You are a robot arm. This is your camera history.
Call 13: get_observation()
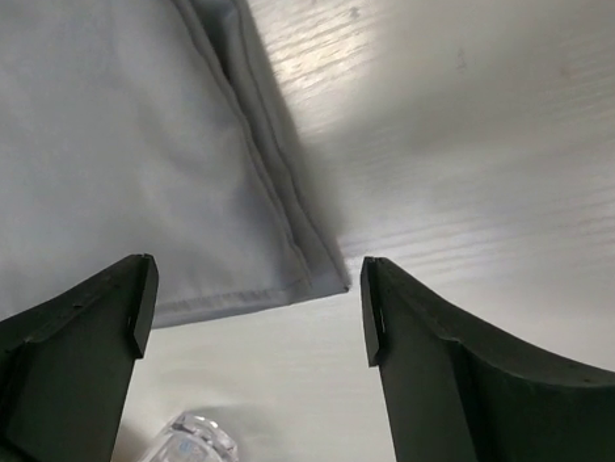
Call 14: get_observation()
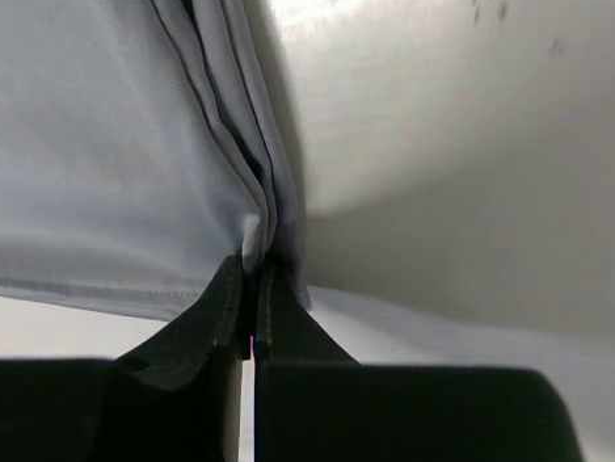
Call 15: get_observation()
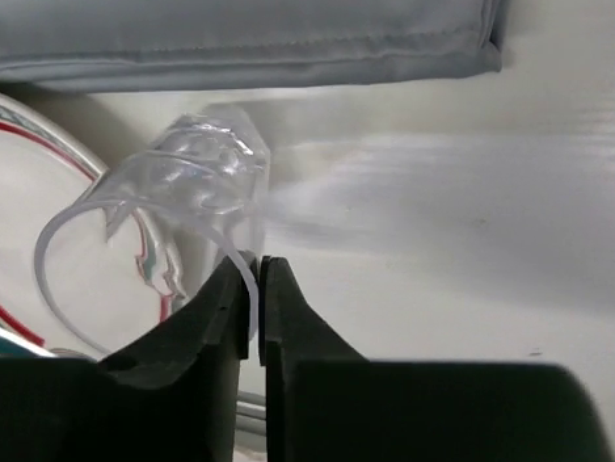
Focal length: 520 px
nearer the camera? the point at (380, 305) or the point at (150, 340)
The point at (150, 340).

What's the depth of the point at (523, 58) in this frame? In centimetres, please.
Approx. 14.7 cm.

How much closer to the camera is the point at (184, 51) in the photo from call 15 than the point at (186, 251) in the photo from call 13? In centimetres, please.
4.5 cm.

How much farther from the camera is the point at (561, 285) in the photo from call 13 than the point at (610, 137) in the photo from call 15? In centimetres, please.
3.1 cm.

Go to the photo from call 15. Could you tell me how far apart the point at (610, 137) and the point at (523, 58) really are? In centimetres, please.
Approx. 3.4 cm.

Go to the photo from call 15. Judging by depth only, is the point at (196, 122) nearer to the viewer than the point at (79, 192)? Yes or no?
Yes.

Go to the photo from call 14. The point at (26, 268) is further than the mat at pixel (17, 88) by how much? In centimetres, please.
Approx. 6.7 cm.

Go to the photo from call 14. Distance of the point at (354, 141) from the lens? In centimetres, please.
Approx. 11.6 cm.

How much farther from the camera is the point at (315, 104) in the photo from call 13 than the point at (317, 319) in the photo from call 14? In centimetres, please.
2.6 cm.

